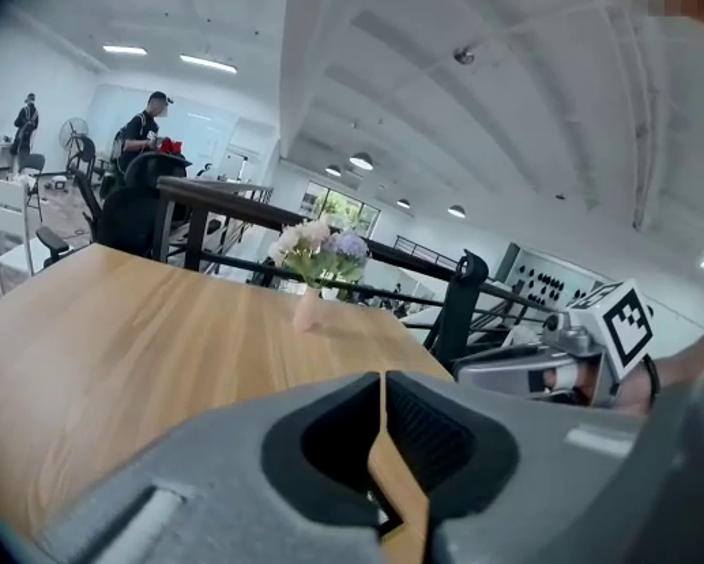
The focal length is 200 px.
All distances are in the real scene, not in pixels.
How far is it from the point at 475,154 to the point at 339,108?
11.121ft

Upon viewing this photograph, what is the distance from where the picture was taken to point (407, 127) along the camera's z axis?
3.848 m

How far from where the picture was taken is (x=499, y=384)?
0.129m

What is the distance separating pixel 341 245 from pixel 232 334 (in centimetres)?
32.5

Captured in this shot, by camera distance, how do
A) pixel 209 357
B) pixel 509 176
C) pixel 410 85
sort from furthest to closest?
1. pixel 509 176
2. pixel 410 85
3. pixel 209 357

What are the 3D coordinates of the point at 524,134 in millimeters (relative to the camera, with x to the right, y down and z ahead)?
(2964, -2640, 2332)

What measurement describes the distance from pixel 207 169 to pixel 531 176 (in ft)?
24.010

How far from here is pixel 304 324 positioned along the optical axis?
56.6 centimetres

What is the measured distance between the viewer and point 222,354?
1.254ft

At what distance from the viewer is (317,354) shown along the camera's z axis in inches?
19.56

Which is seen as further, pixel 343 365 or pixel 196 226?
pixel 196 226

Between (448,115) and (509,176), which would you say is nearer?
(448,115)

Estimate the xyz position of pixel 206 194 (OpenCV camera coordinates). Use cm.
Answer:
(-51.0, -29.3, 61.4)

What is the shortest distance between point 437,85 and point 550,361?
13.408ft

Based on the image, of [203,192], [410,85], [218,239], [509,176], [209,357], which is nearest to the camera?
[209,357]

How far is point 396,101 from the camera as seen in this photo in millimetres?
3117

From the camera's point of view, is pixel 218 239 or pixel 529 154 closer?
pixel 218 239

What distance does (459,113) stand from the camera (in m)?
2.746

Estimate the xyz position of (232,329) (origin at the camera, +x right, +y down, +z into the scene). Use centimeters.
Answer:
(-28.6, 11.2, 46.2)

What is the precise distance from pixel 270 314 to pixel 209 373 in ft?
0.875

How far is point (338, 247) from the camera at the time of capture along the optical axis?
0.488 meters

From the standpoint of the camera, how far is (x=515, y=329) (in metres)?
1.502

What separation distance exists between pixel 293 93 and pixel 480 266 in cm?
282.7
